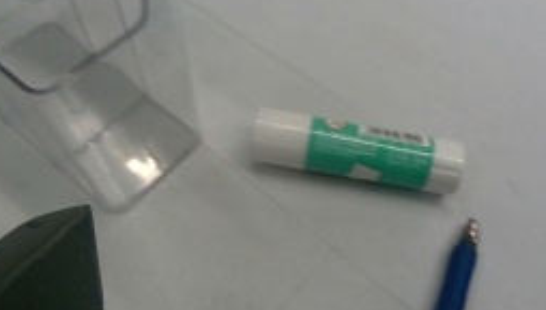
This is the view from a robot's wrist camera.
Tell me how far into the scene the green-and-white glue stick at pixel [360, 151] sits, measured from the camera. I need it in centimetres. Approximately 21 cm.
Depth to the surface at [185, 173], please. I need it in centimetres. Looks like 23 cm.
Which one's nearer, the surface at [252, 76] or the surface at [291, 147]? The surface at [291, 147], by the look of it.
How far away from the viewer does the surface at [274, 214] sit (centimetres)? Its depth is about 22 cm.
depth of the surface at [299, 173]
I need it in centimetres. Somewhere near 23 cm.
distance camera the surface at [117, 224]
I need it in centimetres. I'd say 21 cm.
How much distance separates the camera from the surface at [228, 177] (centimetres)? The camera is 23 cm from the surface at [228, 177].
